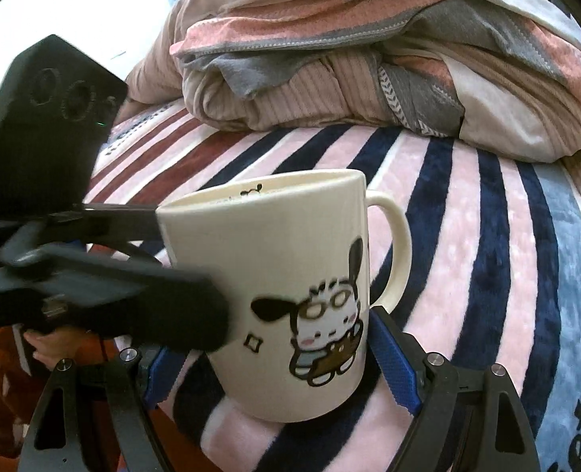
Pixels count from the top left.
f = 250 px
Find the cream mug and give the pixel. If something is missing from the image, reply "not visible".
(x=280, y=288)

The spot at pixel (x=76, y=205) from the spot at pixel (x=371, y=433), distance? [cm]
20.3 cm.

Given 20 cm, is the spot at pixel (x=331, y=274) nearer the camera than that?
Yes.

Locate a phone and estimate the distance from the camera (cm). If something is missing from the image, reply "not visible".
not visible

